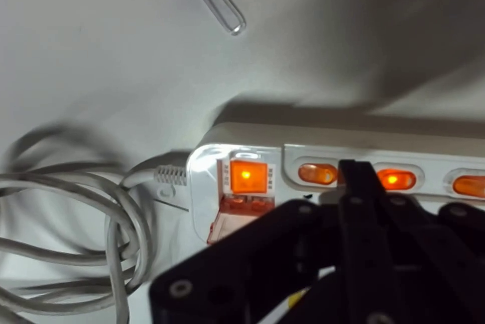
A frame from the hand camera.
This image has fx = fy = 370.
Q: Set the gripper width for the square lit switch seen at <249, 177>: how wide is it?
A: 2.2 cm
